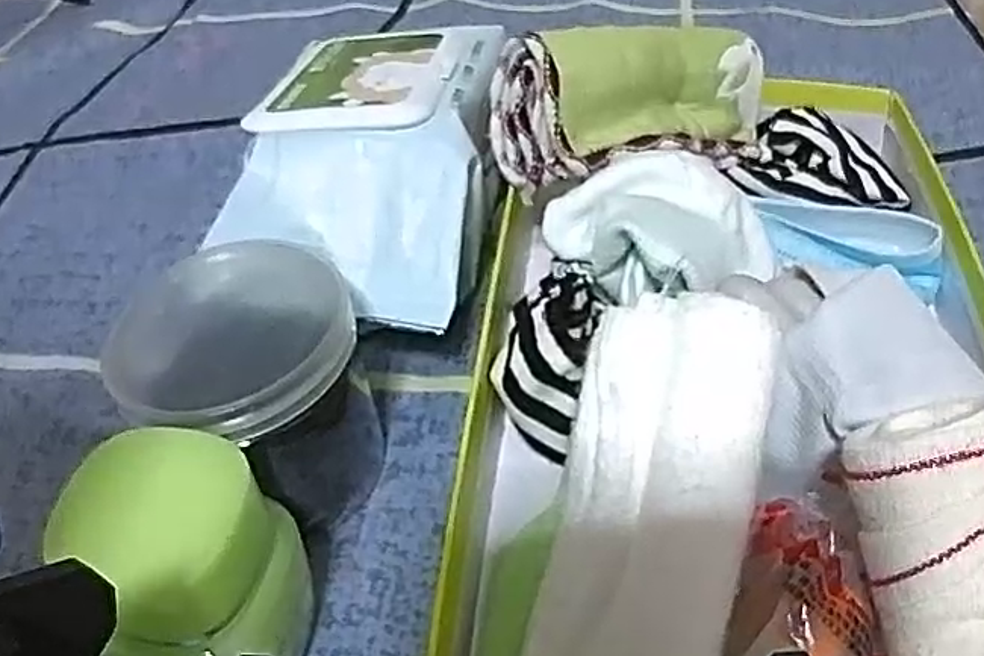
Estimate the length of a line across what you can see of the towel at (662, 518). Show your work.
Physical span ≈ 4.4 cm
Edges: (559, 498), (747, 536)
Apparent span = √((747 - 559)² + (536 - 498)²) = 192 px
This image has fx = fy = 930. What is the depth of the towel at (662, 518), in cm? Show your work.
Distance from the camera = focal length · physical span / apparent span = 930 · 4.4 / 192 = 21.3 cm
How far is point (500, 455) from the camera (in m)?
0.26
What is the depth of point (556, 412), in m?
0.25
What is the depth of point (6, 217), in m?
0.40
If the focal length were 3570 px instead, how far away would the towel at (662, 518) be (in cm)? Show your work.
Distance from the camera = focal length · physical span / apparent span = 3570 · 4.4 / 192 = 81.8 cm
